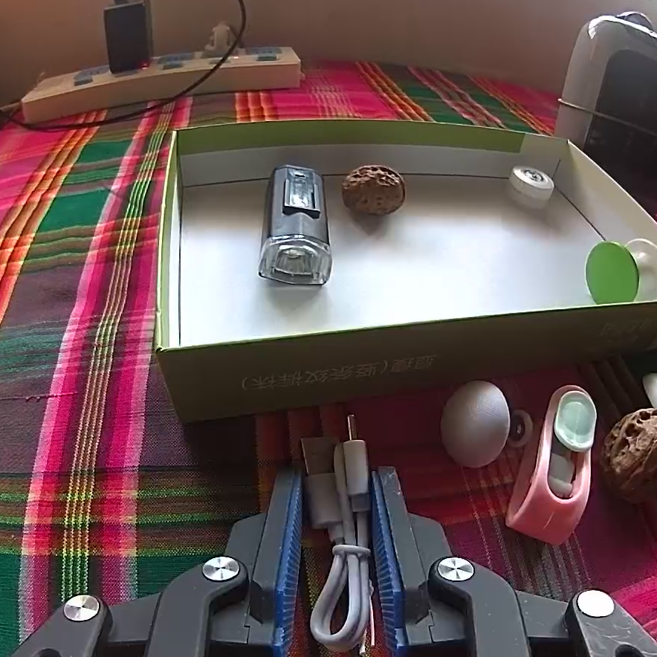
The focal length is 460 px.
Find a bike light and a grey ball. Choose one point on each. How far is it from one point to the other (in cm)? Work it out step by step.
Bike light: pixel (295, 227), depth ≈ 17.0 cm
Grey ball: pixel (475, 413), depth ≈ 12.5 cm
Difference in the image plane ≈ 8.6 cm
Depth difference = 17.0 - 12.5 = 4.5 cm
Distance = sqrt(difference in the image plane^2 + depth difference^2) = sqrt(8.6^2 + 4.5^2) = 9.7 cm
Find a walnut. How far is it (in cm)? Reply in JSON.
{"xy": [373, 189], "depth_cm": 20.0}
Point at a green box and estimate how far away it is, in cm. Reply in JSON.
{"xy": [410, 357], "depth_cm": 13.7}
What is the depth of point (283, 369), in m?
0.13
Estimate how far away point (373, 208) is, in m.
0.21
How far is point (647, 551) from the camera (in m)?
0.12
